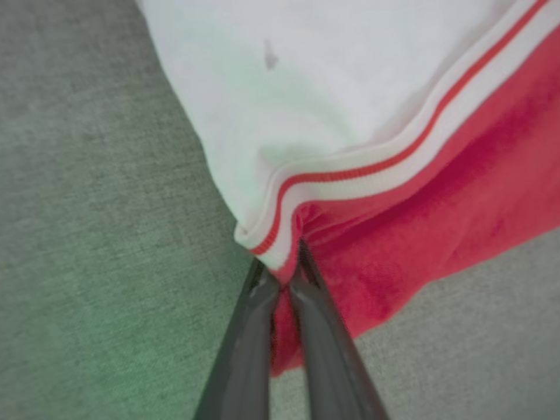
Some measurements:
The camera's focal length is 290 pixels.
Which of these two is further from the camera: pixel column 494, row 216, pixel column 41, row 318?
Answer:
pixel column 494, row 216
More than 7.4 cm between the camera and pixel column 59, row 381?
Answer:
yes
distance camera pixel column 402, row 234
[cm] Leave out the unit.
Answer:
10.7
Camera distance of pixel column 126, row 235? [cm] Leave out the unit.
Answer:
9.4
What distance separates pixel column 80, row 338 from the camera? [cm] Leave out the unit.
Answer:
9.7
